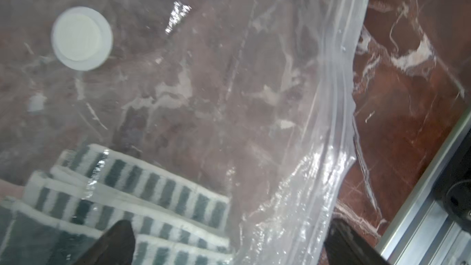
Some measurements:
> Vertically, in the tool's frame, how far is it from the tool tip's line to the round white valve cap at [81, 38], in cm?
Moving 3.3 centimeters up aligns it.
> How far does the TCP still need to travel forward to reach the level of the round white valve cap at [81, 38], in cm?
17.6 centimeters along the approach axis.
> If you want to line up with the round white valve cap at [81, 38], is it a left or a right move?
Left, that's it.
